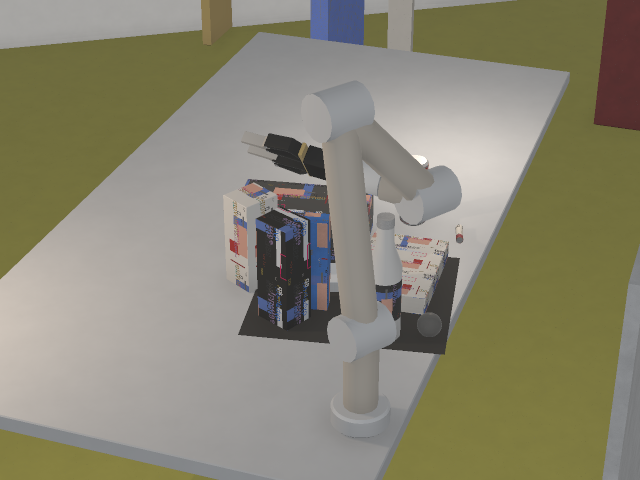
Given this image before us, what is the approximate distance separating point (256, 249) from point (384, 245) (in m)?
0.232

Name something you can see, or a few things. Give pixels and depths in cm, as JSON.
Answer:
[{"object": "box", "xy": [320, 260], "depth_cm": 236.8}]

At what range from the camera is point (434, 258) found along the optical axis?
2508 mm

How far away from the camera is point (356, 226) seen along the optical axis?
1967 millimetres

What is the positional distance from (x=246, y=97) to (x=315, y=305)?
936 mm

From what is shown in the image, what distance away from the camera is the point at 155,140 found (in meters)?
3.018

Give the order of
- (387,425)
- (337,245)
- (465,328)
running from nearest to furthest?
(337,245)
(387,425)
(465,328)

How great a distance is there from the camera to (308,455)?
2.071 meters

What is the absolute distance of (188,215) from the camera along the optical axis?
2.721 metres

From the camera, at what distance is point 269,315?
2381mm

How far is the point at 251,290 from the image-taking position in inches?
97.30

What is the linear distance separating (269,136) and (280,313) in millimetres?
382

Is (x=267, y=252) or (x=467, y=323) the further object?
(x=467, y=323)

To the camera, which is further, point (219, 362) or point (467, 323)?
point (467, 323)

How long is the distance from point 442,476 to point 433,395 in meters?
0.320

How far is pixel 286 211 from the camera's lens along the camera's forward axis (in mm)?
2326

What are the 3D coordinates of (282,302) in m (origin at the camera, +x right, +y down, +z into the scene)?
(-0.065, 0.108, 2.341)

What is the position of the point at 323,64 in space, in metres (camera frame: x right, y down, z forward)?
(0.009, -0.438, 3.391)
